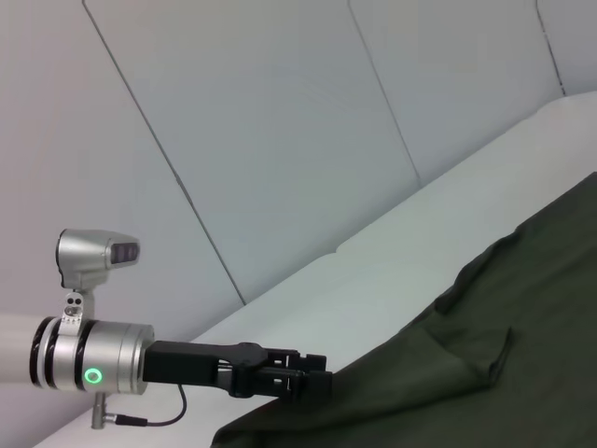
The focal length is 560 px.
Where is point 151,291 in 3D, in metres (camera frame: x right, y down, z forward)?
(-0.220, 0.094, 0.819)

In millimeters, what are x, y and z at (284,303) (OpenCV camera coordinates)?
(-27, 108, 795)

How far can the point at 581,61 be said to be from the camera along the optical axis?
3.511ft

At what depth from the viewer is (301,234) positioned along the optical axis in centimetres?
92.4

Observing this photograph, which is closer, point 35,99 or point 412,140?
point 35,99

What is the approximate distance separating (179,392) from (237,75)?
1.517 ft

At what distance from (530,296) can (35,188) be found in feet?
1.996

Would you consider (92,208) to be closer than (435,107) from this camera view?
Yes

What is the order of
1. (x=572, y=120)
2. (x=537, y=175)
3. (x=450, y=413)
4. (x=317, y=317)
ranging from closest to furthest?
1. (x=450, y=413)
2. (x=317, y=317)
3. (x=537, y=175)
4. (x=572, y=120)

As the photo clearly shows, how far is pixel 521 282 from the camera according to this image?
54.7 centimetres

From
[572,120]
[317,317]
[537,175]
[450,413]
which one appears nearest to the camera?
[450,413]

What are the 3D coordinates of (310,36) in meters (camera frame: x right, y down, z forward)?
(0.010, -0.301, 0.901)

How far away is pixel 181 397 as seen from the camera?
61.8cm

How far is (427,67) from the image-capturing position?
100.8cm

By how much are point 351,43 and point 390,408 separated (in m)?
0.657

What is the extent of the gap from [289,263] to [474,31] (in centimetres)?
54.9

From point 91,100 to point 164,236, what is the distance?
0.687 feet

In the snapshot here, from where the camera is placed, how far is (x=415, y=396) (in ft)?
1.485

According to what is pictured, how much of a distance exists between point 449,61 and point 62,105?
0.657 meters

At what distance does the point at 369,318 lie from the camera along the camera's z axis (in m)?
0.632

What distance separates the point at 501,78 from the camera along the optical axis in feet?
3.546

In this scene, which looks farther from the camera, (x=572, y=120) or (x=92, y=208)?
(x=572, y=120)

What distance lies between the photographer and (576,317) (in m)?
0.458
